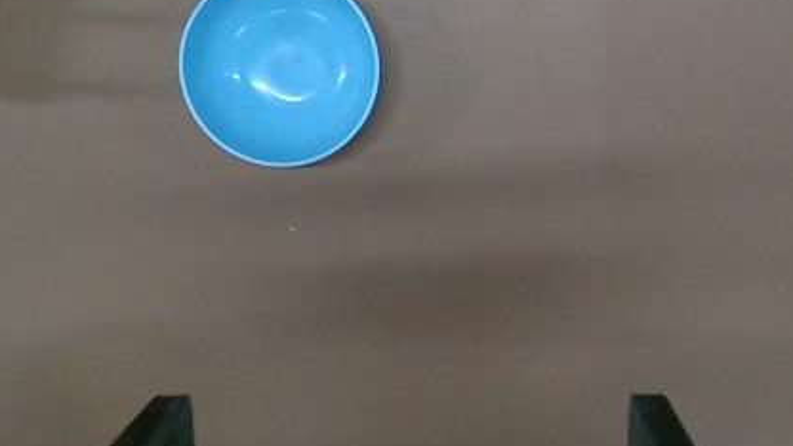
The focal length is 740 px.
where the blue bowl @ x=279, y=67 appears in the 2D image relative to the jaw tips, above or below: above
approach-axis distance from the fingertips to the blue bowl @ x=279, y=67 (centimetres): 37
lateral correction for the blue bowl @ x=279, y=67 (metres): left 0.12
